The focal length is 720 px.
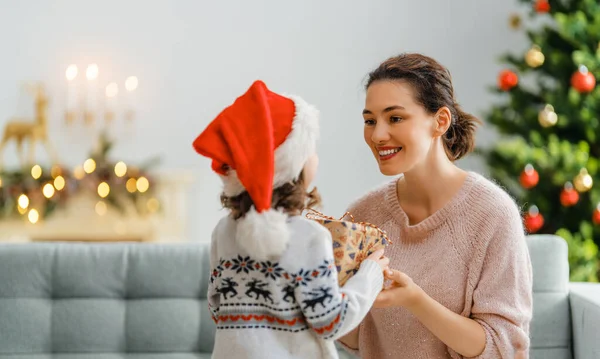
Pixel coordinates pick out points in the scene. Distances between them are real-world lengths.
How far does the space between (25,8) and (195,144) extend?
209 inches

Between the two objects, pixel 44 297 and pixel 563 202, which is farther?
pixel 563 202

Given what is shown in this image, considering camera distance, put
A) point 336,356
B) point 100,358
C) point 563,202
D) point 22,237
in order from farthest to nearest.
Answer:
point 22,237, point 563,202, point 100,358, point 336,356

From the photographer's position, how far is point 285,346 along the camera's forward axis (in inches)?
53.1

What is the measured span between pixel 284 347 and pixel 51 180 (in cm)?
444

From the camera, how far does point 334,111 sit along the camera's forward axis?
20.0 ft

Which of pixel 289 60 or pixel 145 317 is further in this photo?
pixel 289 60

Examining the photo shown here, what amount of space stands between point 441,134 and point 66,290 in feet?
3.92

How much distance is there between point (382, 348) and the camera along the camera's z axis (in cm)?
178

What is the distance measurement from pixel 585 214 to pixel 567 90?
72 centimetres

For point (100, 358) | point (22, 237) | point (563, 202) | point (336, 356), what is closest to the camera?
point (336, 356)

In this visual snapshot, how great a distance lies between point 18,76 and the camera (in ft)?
19.9

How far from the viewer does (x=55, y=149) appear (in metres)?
6.00

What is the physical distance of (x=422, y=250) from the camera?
1.75 m

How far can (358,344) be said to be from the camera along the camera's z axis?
1.85 metres

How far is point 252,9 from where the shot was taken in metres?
6.16

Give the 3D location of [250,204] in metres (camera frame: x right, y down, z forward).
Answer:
(-0.10, 0.05, 1.39)

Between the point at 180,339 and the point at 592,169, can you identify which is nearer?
the point at 180,339

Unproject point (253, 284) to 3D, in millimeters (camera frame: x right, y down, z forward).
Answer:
(-87, 197, 1356)

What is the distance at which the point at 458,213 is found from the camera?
1723 mm

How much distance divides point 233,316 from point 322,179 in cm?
470

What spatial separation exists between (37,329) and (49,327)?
0.03 metres

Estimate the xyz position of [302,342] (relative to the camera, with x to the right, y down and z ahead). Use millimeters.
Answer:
(5, 303, 1342)
